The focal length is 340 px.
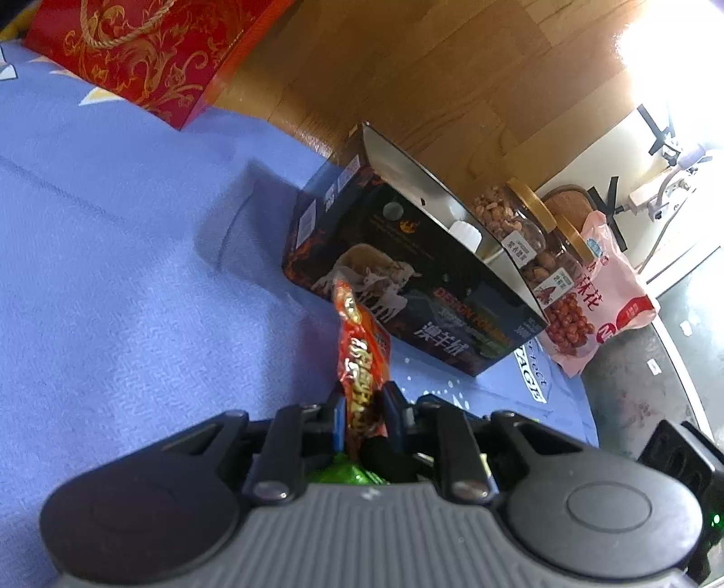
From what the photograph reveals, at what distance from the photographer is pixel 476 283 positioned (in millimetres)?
211

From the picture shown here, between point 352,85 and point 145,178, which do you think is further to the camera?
point 352,85

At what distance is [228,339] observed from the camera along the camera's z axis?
0.14 m

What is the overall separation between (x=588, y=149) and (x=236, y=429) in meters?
0.55

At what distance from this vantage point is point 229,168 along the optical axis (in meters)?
0.21

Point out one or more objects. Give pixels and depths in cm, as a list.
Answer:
- blue cloth (113, 272): 11.3 cm
- pink snack bag (602, 290): 46.2 cm
- red-orange snack packet (362, 358): 14.5 cm

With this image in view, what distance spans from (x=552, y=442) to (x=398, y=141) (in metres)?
0.38

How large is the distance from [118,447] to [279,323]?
102mm

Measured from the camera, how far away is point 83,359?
88 mm

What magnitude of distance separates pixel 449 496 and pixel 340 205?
149 mm

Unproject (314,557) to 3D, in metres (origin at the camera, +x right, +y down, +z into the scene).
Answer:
(-0.009, 0.040, 0.044)

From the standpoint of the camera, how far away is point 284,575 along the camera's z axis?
3.9 cm

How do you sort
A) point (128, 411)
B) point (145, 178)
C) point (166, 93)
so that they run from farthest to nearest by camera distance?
point (166, 93) → point (145, 178) → point (128, 411)

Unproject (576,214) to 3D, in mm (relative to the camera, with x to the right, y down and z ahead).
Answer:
(334, -156, 457)

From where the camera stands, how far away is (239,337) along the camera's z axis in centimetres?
14.7

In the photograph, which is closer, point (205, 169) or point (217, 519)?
point (217, 519)

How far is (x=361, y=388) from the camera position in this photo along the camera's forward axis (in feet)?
0.45

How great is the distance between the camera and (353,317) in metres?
0.16
